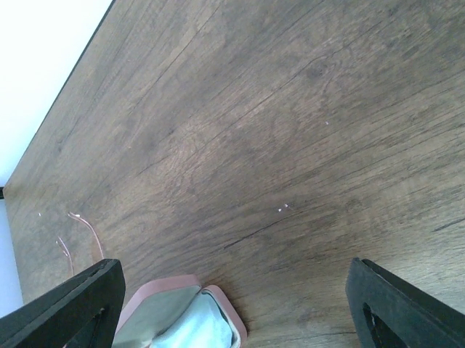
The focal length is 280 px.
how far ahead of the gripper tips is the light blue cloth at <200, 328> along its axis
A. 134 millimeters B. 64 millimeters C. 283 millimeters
A.

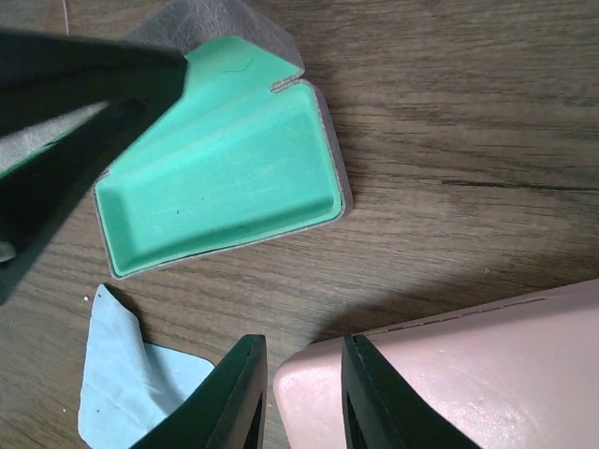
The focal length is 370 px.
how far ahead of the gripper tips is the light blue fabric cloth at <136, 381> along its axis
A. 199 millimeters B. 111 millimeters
B.

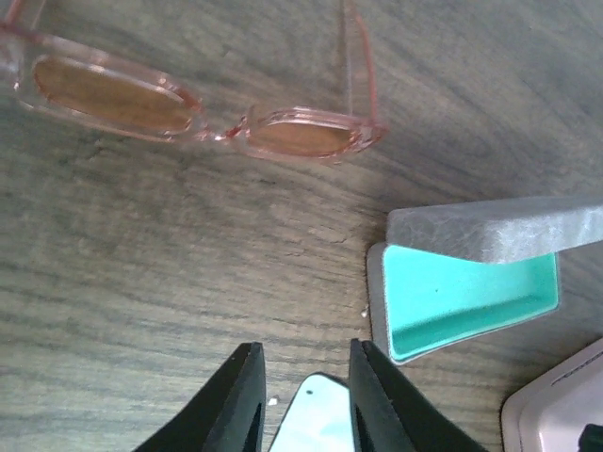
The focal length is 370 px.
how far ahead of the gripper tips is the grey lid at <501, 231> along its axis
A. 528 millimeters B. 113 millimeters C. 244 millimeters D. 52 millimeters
D.

